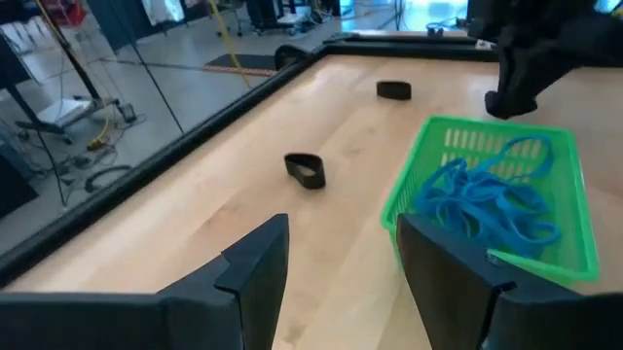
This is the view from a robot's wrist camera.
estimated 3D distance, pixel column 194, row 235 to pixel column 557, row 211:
29.3 centimeters.
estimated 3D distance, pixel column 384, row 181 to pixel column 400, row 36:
43.3 centimeters.
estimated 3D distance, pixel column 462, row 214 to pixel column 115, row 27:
552.0 centimeters.
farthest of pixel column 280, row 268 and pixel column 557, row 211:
Pixel column 557, row 211.
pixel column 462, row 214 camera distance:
23.1 centimeters.
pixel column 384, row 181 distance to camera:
32.1 centimeters.
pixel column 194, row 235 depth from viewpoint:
29.4 centimeters.
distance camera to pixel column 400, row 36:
62.9 centimeters.
